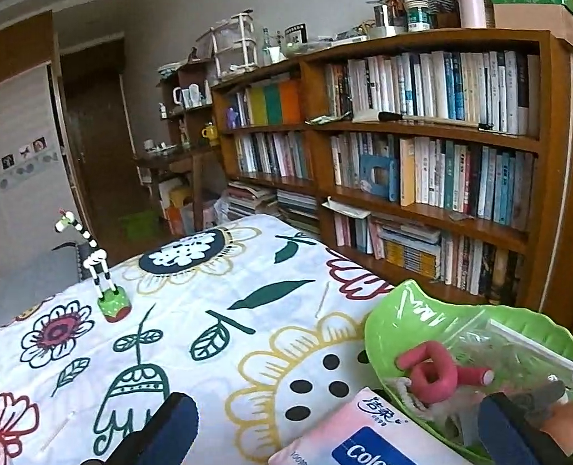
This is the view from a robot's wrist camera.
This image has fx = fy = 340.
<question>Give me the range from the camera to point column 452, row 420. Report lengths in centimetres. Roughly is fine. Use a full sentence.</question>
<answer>Point column 452, row 420 appears at a camera distance of 18 centimeters.</answer>
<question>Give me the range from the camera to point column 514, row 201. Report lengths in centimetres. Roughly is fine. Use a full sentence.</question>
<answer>Point column 514, row 201 appears at a camera distance of 73 centimeters.</answer>
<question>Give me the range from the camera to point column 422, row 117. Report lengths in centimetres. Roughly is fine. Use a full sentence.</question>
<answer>Point column 422, row 117 appears at a camera distance of 89 centimeters.</answer>
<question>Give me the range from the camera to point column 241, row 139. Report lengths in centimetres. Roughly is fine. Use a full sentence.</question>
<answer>Point column 241, row 139 appears at a camera distance of 176 centimeters.</answer>
